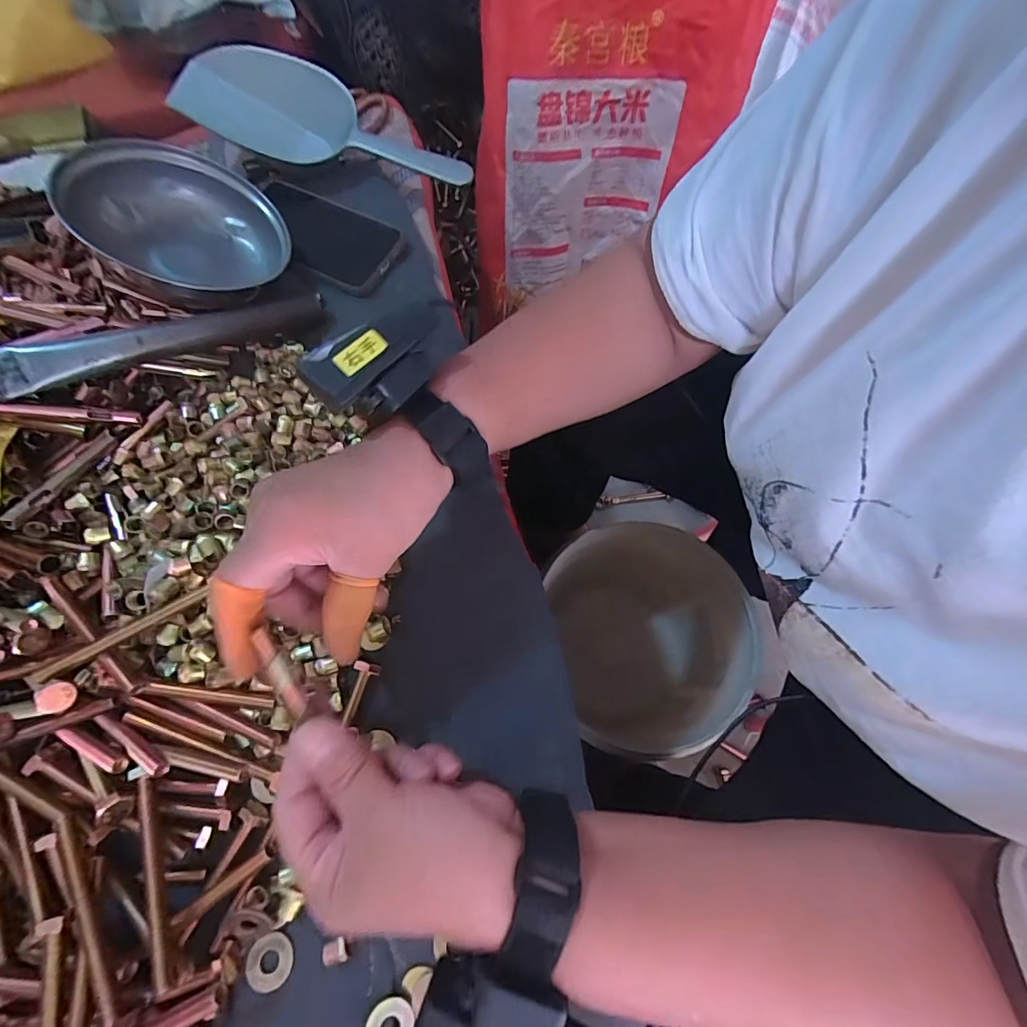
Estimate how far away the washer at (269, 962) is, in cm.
25.2
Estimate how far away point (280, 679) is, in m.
0.206
